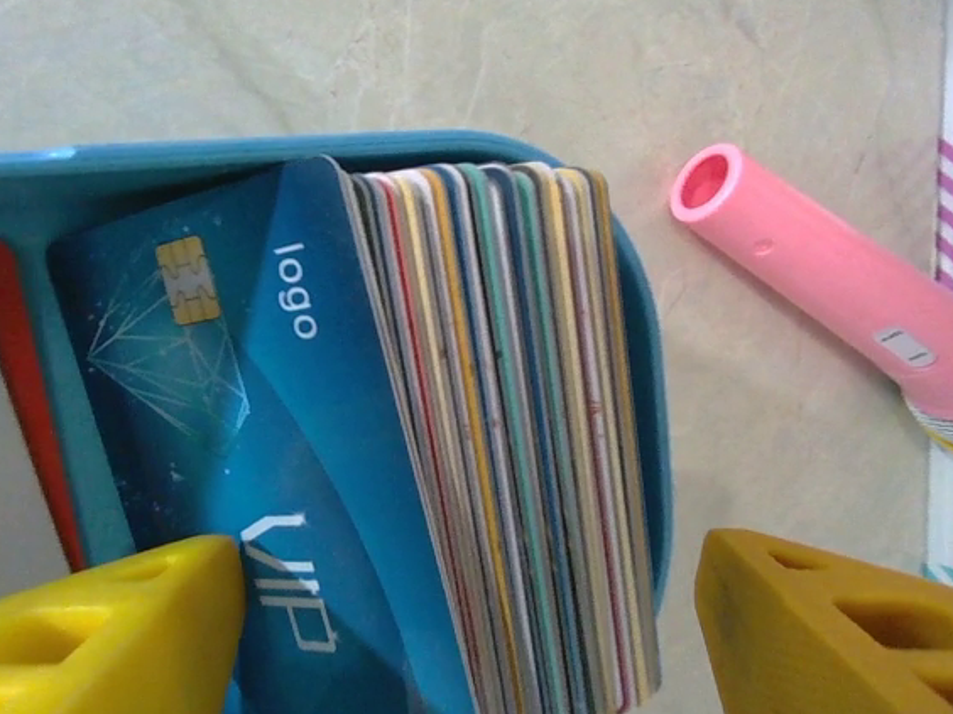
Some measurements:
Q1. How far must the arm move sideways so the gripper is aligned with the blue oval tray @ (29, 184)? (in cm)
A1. Roughly 5.1 cm left.

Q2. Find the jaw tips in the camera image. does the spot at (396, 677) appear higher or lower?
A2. The spot at (396, 677) is lower in the camera image.

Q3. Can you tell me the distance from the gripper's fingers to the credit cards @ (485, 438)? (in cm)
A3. It measures 2.1 cm.

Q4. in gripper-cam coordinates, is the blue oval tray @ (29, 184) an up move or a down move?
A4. Up, toward the blue oval tray @ (29, 184).

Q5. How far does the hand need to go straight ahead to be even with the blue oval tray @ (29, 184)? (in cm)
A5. Estimated 0.6 cm.

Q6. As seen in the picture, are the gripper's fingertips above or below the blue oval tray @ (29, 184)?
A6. In the picture, the gripper's fingertips are below the blue oval tray @ (29, 184).

